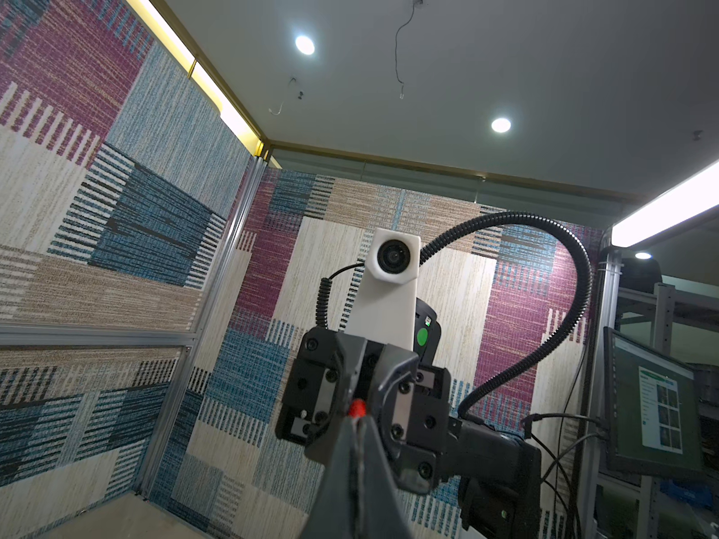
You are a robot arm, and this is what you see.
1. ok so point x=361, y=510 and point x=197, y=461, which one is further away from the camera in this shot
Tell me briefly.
Probably point x=197, y=461.
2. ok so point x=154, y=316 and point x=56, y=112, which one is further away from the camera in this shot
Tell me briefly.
Probably point x=154, y=316.
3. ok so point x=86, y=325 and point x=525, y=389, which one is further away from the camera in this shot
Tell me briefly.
Probably point x=525, y=389.
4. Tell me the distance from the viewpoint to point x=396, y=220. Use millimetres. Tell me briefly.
843 mm or so.
